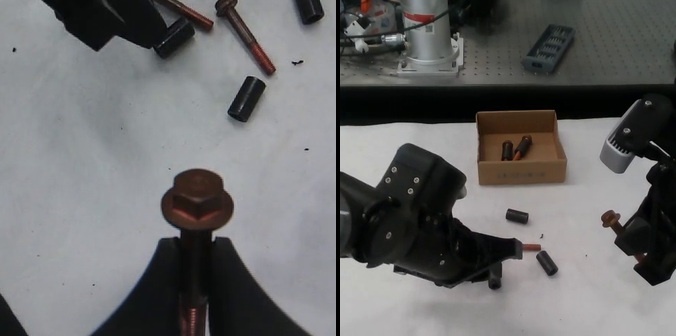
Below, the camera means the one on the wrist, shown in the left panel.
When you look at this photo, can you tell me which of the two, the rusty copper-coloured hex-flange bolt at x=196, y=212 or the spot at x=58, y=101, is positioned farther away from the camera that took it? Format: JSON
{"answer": "spot at x=58, y=101"}
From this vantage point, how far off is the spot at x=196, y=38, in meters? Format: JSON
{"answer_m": 0.305}
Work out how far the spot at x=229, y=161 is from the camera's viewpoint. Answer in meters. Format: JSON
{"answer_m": 0.297}
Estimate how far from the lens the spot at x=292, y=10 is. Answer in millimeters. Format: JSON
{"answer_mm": 300}
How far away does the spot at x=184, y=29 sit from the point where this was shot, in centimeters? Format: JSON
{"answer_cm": 29.2}
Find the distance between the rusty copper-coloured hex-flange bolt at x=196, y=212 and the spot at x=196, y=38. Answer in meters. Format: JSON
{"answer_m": 0.246}
